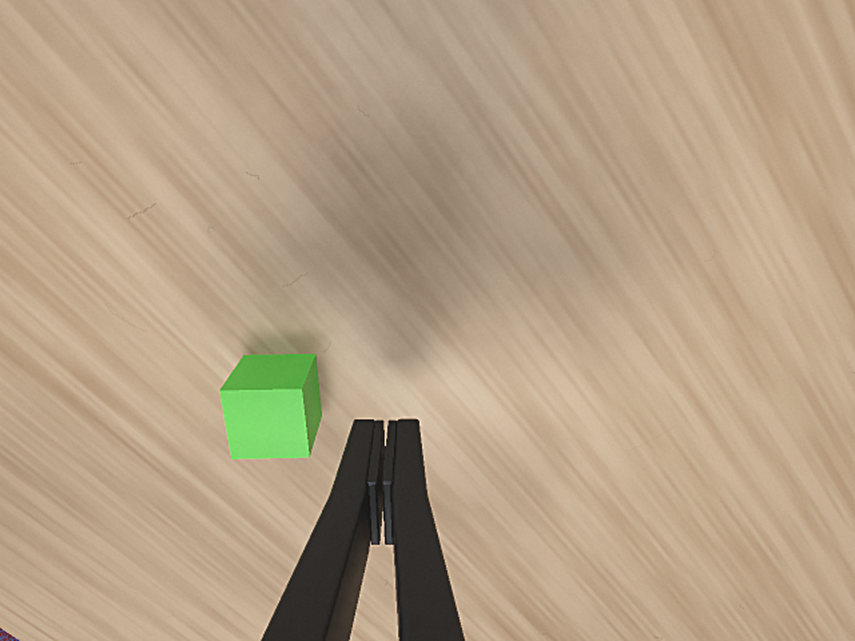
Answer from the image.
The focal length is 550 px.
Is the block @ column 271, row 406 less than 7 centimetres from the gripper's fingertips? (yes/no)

yes

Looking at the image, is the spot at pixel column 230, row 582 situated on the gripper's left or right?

Left, as far as I can tell.

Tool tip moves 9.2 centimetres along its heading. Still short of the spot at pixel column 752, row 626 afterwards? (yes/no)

no

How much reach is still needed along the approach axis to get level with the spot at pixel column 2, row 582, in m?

About 0.037 metres.

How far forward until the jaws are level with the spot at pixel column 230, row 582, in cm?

Roughly 3.8 centimetres ahead of the tips.

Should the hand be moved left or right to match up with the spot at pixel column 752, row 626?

Right, that's it.

